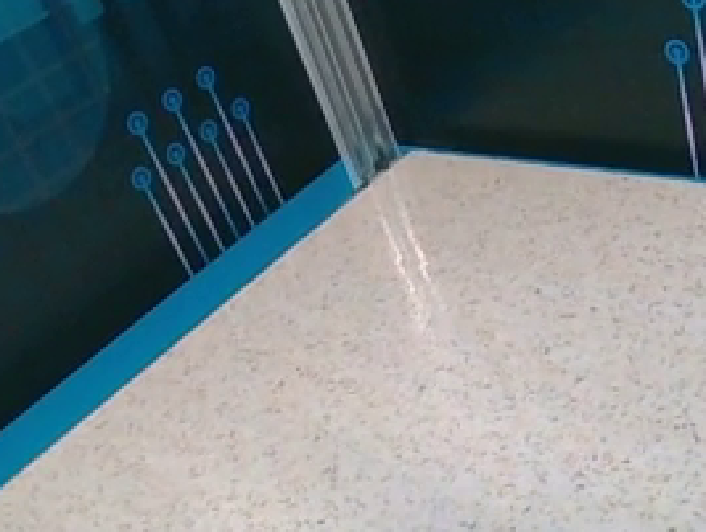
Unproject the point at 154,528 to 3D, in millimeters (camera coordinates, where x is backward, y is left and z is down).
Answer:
(-600, 115, 152)

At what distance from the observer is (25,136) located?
0.748m

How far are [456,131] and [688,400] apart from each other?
40.8 cm

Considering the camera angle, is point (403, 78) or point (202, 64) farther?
point (403, 78)

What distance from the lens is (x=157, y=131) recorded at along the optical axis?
0.824 m

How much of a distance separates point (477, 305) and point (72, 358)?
1.071ft

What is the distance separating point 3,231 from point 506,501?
1.388 feet

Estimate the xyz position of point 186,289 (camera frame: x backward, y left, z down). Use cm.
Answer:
(-85.0, 13.6, 2.0)

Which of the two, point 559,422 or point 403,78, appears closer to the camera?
point 559,422

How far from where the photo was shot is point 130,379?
2.491 feet

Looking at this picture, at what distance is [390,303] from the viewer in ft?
2.357

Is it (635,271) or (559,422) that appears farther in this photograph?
(635,271)

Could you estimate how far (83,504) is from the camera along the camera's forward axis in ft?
2.108

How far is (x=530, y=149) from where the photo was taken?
84.7 centimetres

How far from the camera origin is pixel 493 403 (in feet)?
1.946

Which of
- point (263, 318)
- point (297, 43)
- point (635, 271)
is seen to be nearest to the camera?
point (635, 271)

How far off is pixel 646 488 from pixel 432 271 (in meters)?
0.267

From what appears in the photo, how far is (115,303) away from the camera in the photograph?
0.822 metres

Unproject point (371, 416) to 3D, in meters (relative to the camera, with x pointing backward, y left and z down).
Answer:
(-0.621, -0.011, 0.090)

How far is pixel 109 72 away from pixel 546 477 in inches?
18.09

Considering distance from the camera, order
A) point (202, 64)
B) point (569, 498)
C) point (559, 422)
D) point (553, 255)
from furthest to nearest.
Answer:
point (202, 64), point (553, 255), point (559, 422), point (569, 498)

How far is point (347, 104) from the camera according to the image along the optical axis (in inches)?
36.59

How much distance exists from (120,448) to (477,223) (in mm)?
300
